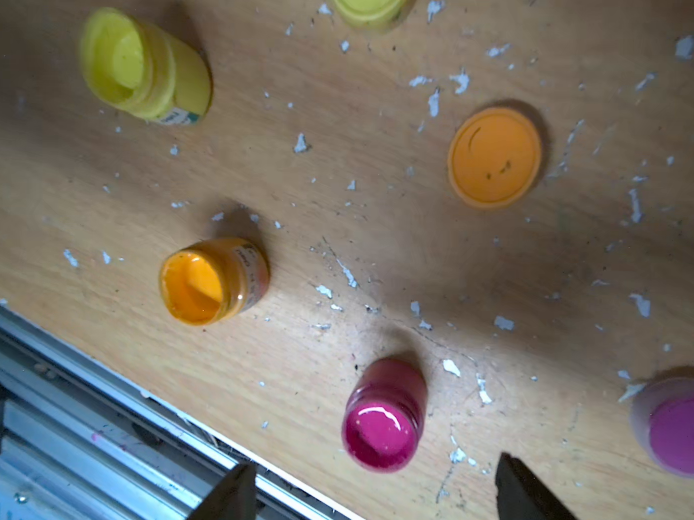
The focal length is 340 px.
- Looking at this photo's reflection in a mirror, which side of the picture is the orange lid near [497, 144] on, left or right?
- Left
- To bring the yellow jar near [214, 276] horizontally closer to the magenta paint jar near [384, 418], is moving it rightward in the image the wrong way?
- No
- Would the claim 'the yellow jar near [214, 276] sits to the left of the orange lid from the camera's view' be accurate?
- Yes
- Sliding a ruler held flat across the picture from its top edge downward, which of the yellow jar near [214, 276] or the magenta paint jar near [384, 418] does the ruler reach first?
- The yellow jar
